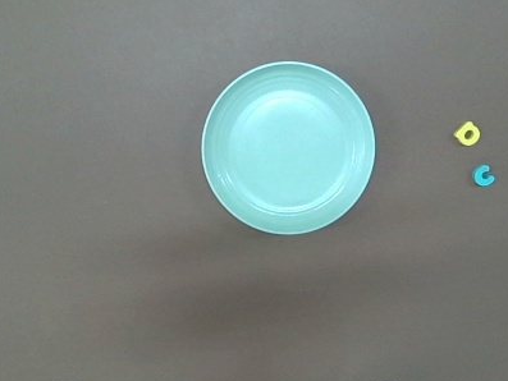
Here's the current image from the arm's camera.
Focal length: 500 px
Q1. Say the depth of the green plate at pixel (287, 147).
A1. 58.3 centimeters

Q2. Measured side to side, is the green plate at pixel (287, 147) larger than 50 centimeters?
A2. nope

